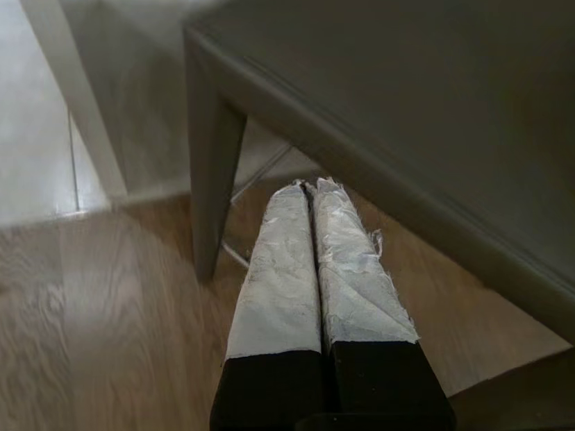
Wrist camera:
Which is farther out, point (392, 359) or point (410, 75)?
point (410, 75)

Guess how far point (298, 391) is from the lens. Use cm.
7.7 centimeters

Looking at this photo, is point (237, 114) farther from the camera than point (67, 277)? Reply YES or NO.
NO

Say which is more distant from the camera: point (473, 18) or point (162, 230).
point (162, 230)

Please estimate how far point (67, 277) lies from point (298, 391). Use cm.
85.2 centimeters

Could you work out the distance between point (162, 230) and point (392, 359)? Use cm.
85.3 centimeters

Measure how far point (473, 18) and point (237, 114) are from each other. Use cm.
21.8 centimeters

